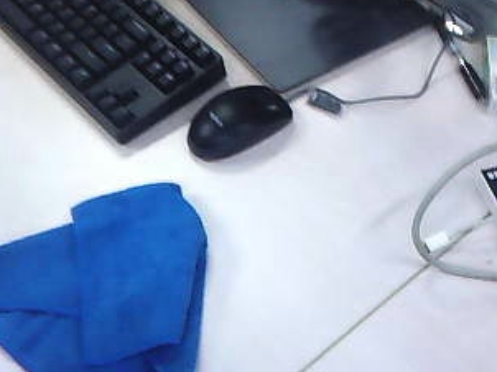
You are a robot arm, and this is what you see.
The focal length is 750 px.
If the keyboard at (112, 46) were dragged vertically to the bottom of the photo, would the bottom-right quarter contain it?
No
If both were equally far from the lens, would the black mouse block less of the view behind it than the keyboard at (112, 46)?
Yes
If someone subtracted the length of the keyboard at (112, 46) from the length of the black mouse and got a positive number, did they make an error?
Yes
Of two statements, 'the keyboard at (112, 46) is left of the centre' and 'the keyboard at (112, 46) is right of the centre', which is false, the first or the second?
The second
